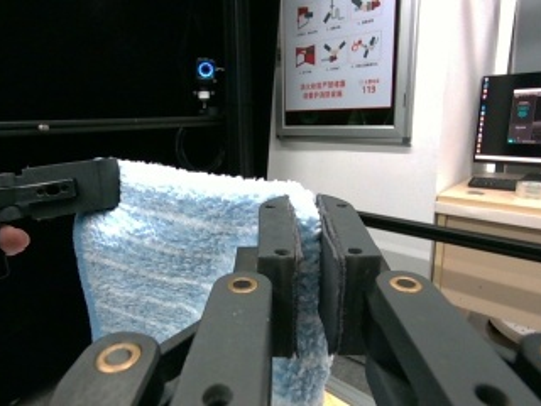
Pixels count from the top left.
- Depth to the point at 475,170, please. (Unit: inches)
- Roughly 63.2 in
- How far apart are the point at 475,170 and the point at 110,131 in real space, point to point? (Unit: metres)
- Roughly 1.494 m
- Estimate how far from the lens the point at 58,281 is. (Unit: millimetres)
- Roughly 1285 mm
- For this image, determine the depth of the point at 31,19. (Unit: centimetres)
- Roughly 102.1 cm
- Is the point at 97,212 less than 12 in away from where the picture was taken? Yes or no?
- Yes
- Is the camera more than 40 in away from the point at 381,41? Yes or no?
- Yes
